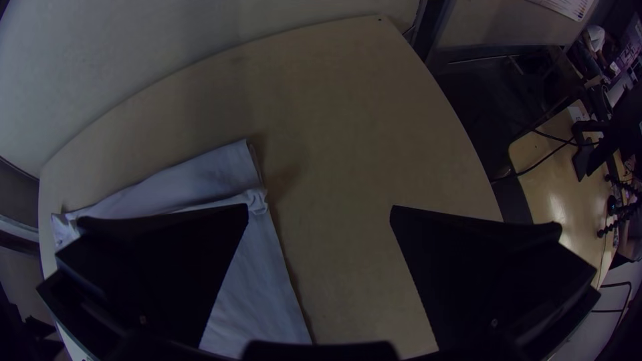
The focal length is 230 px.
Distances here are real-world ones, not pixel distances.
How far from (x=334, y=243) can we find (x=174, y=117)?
32.9 cm

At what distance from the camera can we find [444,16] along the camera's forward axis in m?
0.45

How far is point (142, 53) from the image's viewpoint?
0.32 metres

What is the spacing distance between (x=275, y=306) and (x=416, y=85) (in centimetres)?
38.4

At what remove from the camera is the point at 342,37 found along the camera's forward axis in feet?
1.27

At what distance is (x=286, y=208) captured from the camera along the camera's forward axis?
28.1 cm

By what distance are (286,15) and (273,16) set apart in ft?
0.09

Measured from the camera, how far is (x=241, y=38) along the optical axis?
396 millimetres

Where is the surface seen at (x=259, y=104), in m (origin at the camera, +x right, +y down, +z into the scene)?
(-0.093, -0.073, 0.339)

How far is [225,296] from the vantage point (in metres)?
0.24

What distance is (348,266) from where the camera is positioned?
9.93 inches

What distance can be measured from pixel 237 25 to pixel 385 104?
0.30 metres

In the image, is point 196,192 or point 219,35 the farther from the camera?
point 219,35

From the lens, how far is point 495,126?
1.28 m

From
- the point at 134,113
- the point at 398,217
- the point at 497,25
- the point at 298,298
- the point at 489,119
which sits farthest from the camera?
the point at 489,119

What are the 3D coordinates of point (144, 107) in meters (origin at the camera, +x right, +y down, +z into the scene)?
(-0.349, -0.089, 0.355)

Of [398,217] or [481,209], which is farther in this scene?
[481,209]

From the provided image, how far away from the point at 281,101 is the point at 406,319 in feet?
1.17

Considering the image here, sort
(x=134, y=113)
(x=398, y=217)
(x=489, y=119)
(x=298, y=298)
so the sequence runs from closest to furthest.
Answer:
(x=398, y=217)
(x=298, y=298)
(x=134, y=113)
(x=489, y=119)

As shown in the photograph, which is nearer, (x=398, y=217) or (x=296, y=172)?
(x=398, y=217)

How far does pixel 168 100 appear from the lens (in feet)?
1.17

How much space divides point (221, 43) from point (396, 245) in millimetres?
459

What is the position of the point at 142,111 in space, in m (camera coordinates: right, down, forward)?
(-0.353, -0.081, 0.352)
